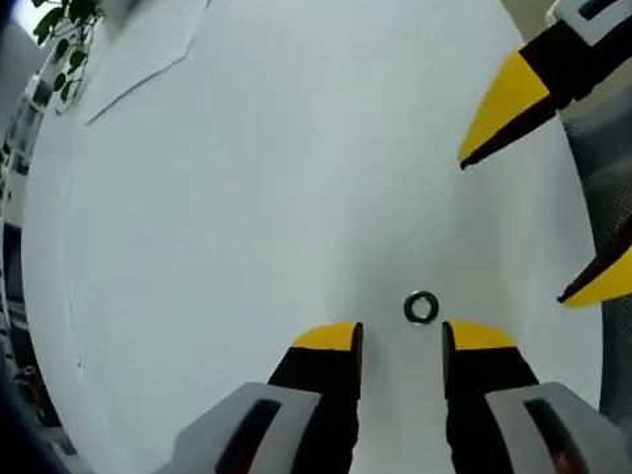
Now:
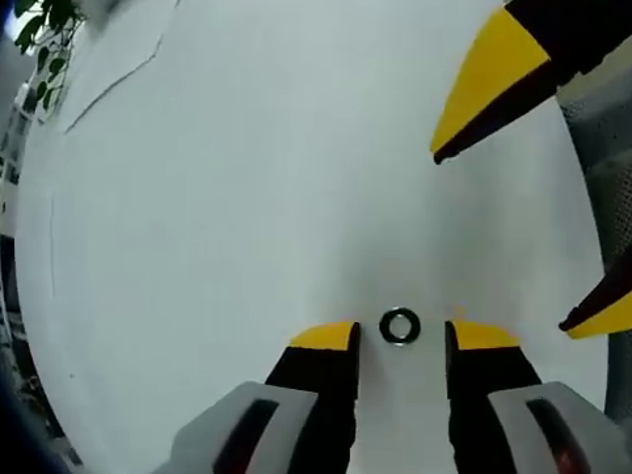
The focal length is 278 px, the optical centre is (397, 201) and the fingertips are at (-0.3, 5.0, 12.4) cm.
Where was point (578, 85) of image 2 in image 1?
[575, 108]
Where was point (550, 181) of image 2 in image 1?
[551, 187]
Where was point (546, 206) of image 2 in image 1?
[546, 208]
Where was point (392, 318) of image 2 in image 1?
[414, 301]
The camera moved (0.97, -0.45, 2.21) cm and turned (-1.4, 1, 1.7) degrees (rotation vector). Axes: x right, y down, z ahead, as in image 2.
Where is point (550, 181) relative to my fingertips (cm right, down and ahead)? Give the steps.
In image 1: (551, 187)
Lens distortion: too large to triangulate
Depth ≈ 14.2 cm
Right of the camera ≈ 8.7 cm
Down from the camera ≈ -1.2 cm
Offset = (right, down, depth) − fingertips = (8.7, -1.2, 14.2) − (-0.3, 5.0, 12.4) = (9.0, -6.2, 1.8) cm
Would closing now pinch that exact spot? no
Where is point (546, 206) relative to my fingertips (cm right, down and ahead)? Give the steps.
In image 1: (546, 208)
Lens distortion: too large to triangulate
Depth ≈ 13.9 cm
Right of the camera ≈ 8.2 cm
Down from the camera ≈ 0.3 cm
Offset = (right, down, depth) − fingertips = (8.2, 0.3, 13.9) − (-0.3, 5.0, 12.4) = (8.5, -4.7, 1.5) cm
Would closing now pinch that exact spot? no
